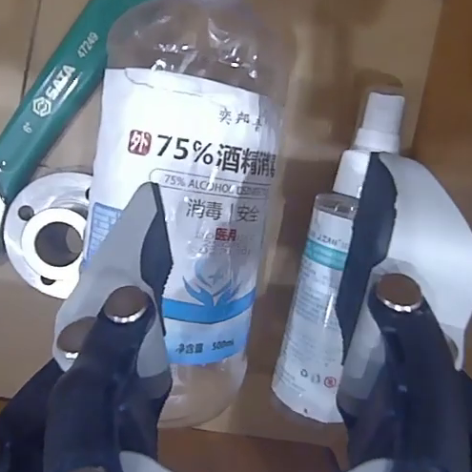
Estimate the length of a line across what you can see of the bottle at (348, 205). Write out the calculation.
Physical size ≈ 13.3 cm
Edges: (303, 415), (373, 92)
Apparent size = √((373 - 303)² + (415 - 92)²) = 330 px
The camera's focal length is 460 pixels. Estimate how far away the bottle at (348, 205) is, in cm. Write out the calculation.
Distance from the camera = focal length · physical size / apparent size = 460 · 13.3 / 330 = 18.5 cm
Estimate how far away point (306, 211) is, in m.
0.21
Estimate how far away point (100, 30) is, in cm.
18.5
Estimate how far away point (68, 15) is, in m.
0.20
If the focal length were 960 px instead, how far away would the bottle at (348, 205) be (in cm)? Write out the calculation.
Distance from the camera = focal length · physical size / apparent size = 960 · 13.3 / 330 = 38.7 cm
